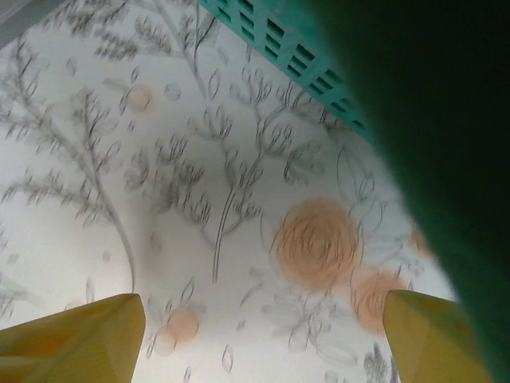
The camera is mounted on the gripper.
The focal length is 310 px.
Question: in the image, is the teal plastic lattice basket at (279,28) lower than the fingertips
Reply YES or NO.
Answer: NO.

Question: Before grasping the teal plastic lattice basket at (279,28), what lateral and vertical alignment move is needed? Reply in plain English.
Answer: Jog 0.5 cm to the right and 7.6 cm up.

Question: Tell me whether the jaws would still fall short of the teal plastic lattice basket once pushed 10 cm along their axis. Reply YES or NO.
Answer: NO.

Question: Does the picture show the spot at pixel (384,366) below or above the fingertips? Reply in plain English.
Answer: The spot at pixel (384,366) appears below the fingertips in the picture.

